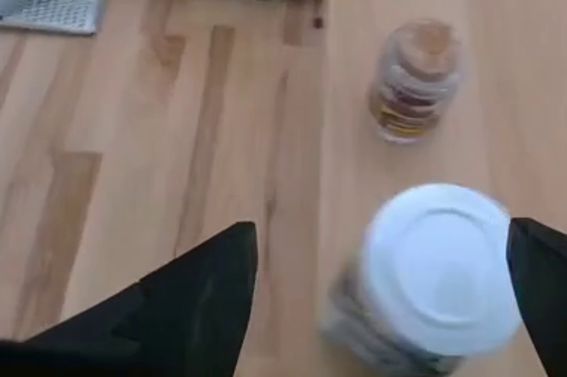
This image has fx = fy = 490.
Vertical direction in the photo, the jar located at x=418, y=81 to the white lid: down.
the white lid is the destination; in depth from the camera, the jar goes closer
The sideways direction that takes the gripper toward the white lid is right.
